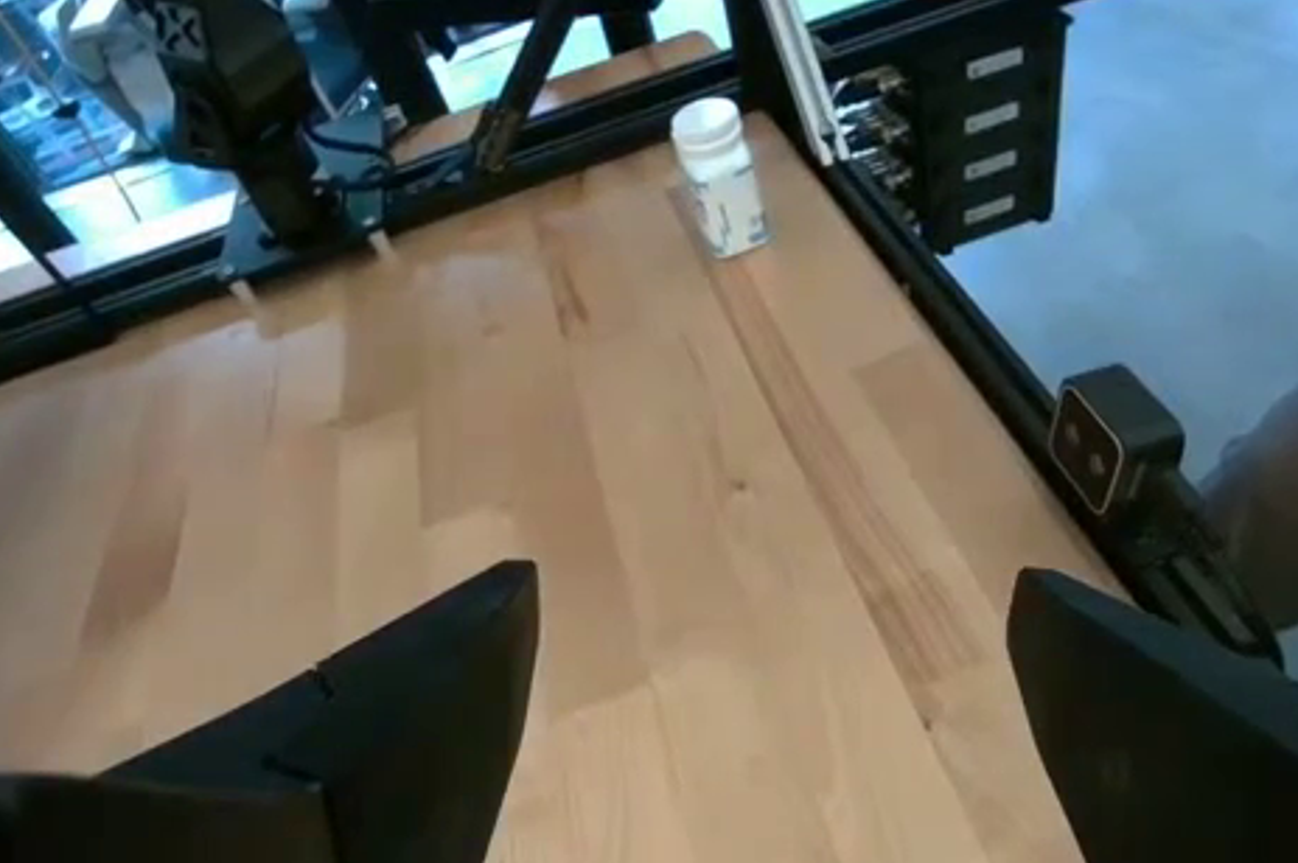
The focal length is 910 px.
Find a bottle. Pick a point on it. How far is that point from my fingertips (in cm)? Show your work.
Where the fingertips would meet: pixel (779, 612), depth ≈ 11.0 cm
Bottle: pixel (707, 121), depth ≈ 51.9 cm
Forward = object depth - fingertip depth = 51.9 - 11.0 = 40.9 cm
Right of the fingertips ≈ -0.3 cm
Down from the fingertips ≈ -20.9 cm
Distance = sqrt(forward^2 + right^2 + down^2) = sqrt(40.9^2 + (-0.3)^2 + (-20.9)^2) = 45.9 cm
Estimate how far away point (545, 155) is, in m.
0.676
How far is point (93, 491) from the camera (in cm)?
55.2
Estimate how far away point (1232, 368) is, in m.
1.544
